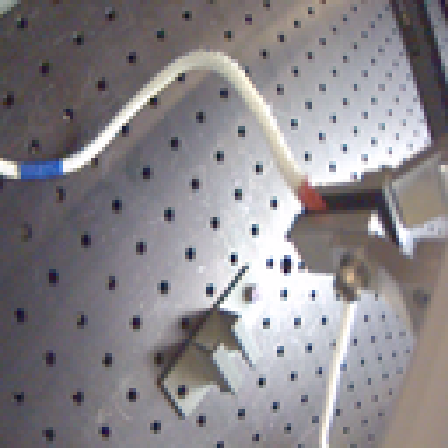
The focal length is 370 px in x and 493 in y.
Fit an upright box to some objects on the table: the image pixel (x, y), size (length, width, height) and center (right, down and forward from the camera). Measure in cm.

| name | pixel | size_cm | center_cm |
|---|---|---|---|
| gray metal bracket | [211, 355] | [8.7, 3.9, 3.0] | [0.2, 6.6, 24.3] |

